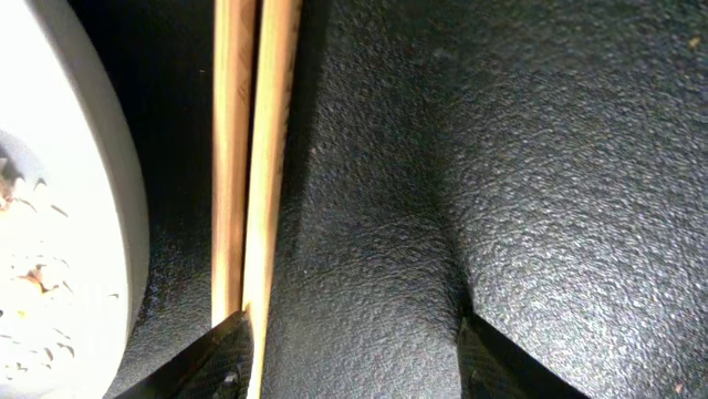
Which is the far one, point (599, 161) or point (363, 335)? point (363, 335)
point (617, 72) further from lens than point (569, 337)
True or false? False.
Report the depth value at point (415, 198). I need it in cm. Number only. 9
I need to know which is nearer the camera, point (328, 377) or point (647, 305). point (647, 305)
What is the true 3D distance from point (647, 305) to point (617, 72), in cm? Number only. 6
